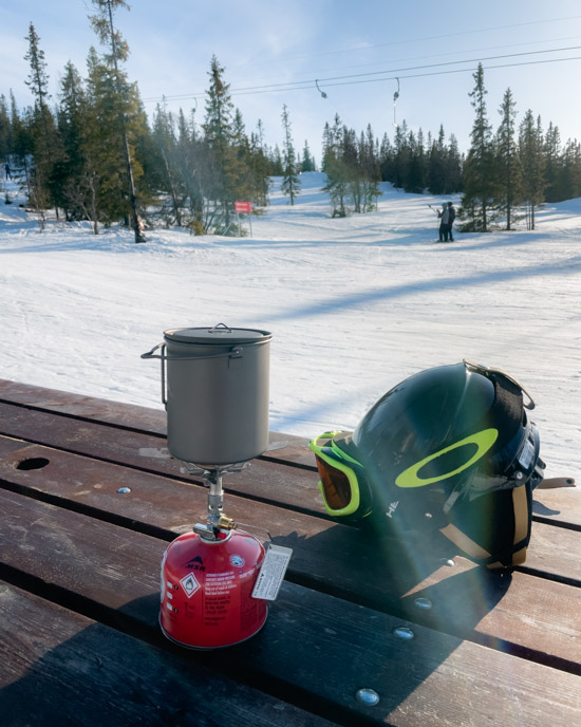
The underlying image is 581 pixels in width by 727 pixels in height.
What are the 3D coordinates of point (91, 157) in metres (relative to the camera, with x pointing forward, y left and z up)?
(34.12, 12.42, 12.81)

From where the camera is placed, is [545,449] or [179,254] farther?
[179,254]

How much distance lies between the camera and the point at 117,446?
2.20m

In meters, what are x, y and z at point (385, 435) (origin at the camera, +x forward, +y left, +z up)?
(1.45, -0.25, -0.19)

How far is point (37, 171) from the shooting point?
3969 cm

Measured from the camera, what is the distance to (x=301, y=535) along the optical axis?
1533 mm

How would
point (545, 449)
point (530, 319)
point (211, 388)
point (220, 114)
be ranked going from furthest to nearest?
1. point (220, 114)
2. point (530, 319)
3. point (545, 449)
4. point (211, 388)

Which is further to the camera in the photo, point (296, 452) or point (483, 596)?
point (296, 452)

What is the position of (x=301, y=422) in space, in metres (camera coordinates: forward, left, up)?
(4.41, -0.09, -0.47)

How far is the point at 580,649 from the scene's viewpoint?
1096 millimetres

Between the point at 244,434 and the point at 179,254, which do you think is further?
the point at 179,254

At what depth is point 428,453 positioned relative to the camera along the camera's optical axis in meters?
1.36

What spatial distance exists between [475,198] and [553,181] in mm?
36650

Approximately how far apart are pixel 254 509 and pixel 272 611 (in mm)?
469

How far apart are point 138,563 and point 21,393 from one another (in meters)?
1.95

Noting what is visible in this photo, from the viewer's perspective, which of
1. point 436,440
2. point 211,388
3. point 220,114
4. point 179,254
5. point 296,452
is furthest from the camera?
point 220,114

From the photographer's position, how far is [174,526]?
156 cm

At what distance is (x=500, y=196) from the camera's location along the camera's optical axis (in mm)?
33312

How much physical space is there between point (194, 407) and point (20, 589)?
65 cm

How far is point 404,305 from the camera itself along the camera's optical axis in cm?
1028

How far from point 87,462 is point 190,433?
1.06 m

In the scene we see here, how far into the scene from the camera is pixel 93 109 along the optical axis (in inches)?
1117

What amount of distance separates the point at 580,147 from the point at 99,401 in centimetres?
7989
